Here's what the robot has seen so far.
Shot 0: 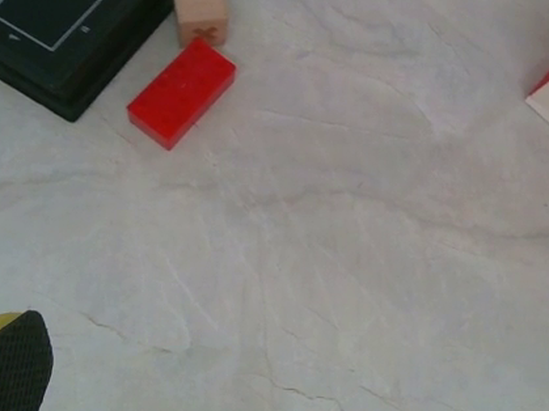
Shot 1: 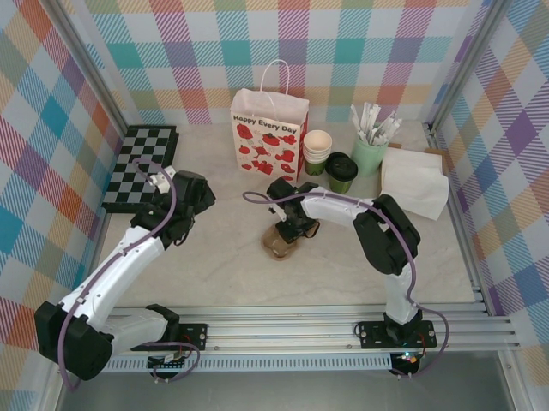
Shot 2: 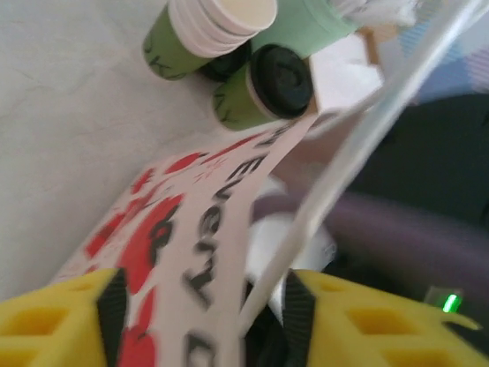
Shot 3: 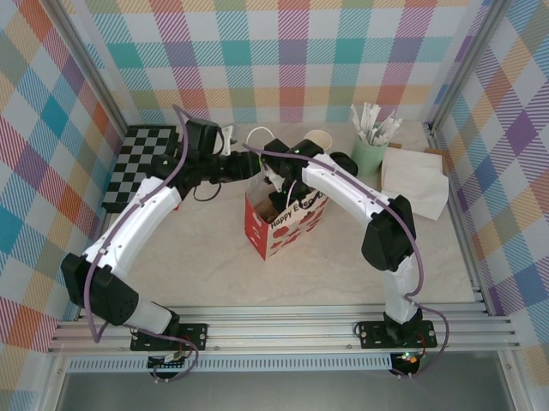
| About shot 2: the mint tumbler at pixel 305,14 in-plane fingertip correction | right: 12.3 centimetres, up: 4.4 centimetres |
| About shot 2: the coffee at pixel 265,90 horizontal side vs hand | right |
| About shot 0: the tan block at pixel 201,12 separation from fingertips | 25.5 centimetres |
